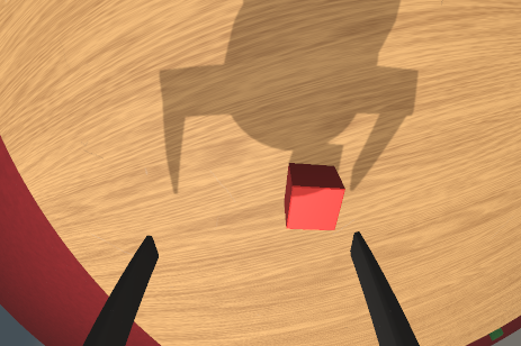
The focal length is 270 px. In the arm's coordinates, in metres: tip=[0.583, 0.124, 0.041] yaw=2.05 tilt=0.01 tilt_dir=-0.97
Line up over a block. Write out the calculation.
Block: at (313, 197)
Going straight down, the gripper lands at: (254, 206)
Offset right in the image: about 0.033 m
Offset up in the image: about 0.024 m
Image right, in the arm's axes = (cos(yaw), sin(yaw)) = (cos(2.05), sin(2.05)) = (-0.461, 0.887)
Image up, in the arm's axes = (-sin(yaw), cos(yaw)) = (-0.887, -0.461)
Move = offset right * image right + offset up * image up = 0.033 * (-0.461, 0.887) + 0.024 * (-0.887, -0.461) = (-0.037, 0.018) m
Target = tip + move = (0.583, 0.124) + (-0.037, 0.018) = (0.546, 0.142) m
Length of the move = sqrt((-0.037)^2 + 0.018^2) = 0.041 m
Already lined up (within 0.02 m)? 0.041 >= 0.02, so no
